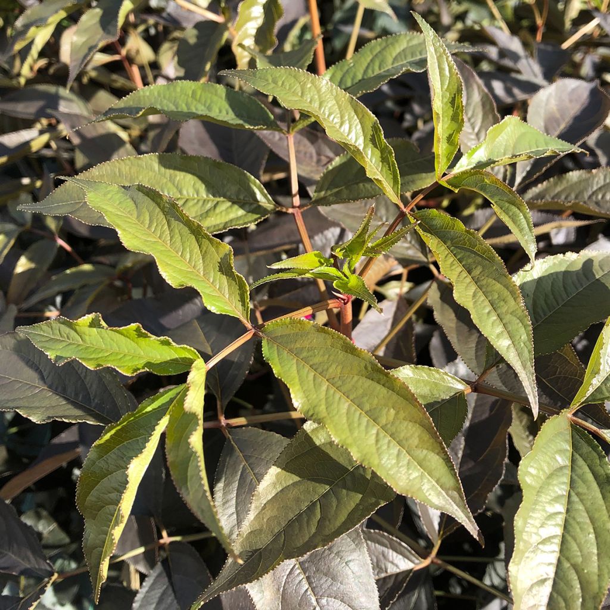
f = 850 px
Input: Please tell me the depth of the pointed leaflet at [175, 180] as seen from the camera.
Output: ~366mm.
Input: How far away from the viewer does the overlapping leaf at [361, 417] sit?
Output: ~278mm.
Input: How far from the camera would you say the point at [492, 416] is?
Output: ~392mm.
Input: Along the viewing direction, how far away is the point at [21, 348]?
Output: ~369mm.
